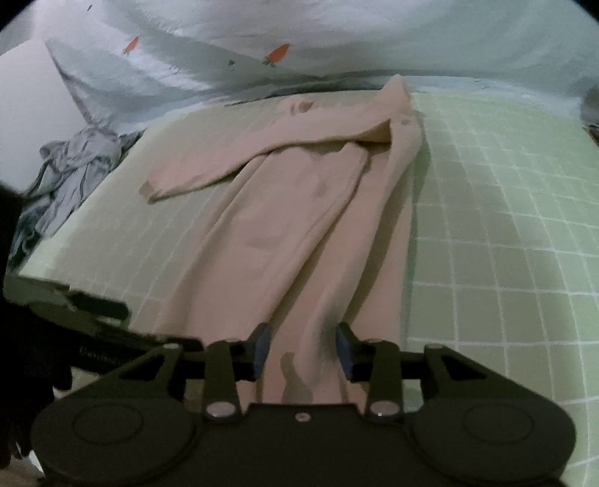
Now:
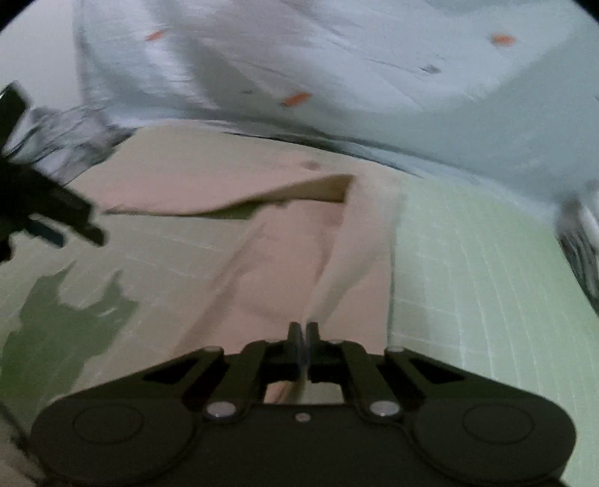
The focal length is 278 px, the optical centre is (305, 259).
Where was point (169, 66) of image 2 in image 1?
[154, 66]
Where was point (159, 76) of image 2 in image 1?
[148, 78]
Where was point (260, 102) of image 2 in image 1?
[247, 68]
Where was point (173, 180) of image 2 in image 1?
[179, 159]
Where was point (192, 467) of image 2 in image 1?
on the gripper
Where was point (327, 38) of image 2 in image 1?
out of view
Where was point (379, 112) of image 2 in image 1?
[362, 40]
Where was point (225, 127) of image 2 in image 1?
[224, 101]
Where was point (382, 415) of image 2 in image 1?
on the gripper
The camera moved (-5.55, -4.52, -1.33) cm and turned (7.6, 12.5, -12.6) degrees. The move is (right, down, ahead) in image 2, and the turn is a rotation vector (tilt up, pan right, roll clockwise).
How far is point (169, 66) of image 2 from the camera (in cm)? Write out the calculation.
In image 1: (154, 66)
Lens distortion: too large to triangulate
Estimated depth ≈ 54.9 cm
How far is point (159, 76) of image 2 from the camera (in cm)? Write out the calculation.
In image 1: (148, 78)
Lens distortion: too large to triangulate
Estimated depth ≈ 56.8 cm
